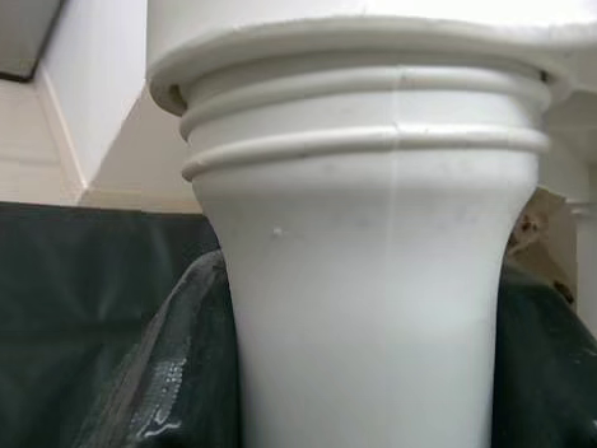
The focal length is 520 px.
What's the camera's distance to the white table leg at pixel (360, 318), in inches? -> The distance from the camera to the white table leg at pixel (360, 318) is 2.3 in.
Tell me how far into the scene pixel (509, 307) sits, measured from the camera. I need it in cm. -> In this image, the depth of pixel (509, 307) is roughly 6.9 cm.
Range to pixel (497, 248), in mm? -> The camera is separated from pixel (497, 248) by 63 mm.
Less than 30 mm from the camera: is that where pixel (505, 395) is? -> No.
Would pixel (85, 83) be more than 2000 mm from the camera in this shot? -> No.
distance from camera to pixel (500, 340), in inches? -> In this image, the depth of pixel (500, 340) is roughly 2.6 in.
